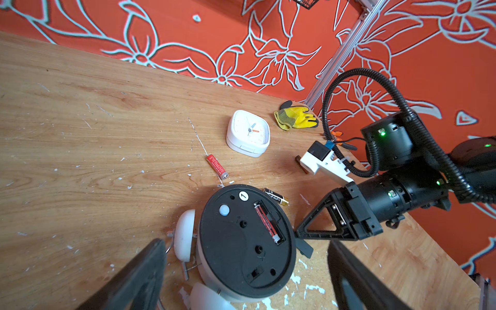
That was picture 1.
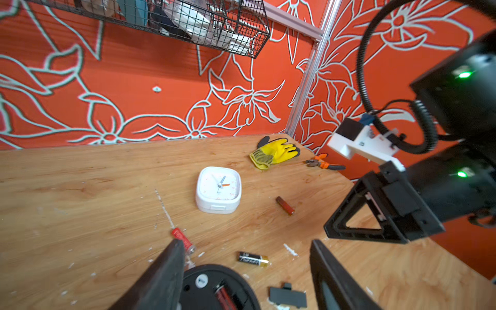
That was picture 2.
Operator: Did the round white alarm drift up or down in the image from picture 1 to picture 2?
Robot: down
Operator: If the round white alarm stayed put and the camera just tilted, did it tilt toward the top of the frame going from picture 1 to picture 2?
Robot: yes
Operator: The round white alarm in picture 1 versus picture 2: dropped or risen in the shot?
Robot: risen
